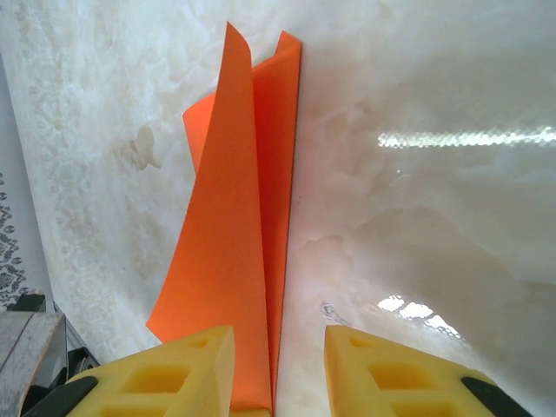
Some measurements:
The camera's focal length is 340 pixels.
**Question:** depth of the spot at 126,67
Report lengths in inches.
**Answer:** approximately 8.4 inches

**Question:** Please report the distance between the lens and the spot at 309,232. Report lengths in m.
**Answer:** approximately 0.126 metres

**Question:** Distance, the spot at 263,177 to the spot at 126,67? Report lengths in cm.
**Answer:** approximately 14.5 centimetres

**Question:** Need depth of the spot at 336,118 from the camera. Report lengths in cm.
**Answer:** approximately 10.8 centimetres

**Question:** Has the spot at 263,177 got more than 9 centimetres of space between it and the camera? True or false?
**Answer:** true

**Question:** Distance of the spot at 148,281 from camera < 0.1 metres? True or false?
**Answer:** false

